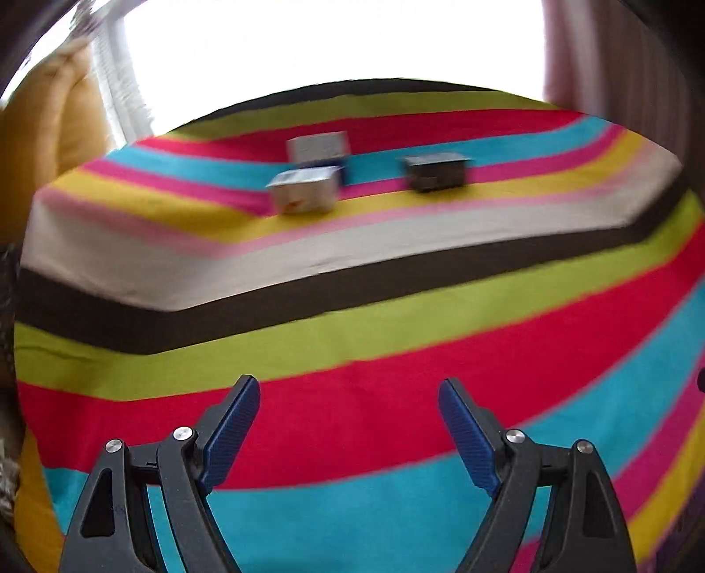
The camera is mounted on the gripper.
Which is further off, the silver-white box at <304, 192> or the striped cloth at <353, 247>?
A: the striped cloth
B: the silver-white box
B
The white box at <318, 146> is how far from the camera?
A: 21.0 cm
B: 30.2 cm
B
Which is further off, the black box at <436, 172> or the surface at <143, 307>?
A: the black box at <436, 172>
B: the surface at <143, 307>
A
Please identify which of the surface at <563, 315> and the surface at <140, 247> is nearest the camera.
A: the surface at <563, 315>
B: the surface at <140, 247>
A
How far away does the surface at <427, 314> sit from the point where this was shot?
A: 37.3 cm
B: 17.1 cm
B
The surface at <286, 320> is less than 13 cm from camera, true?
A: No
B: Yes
A
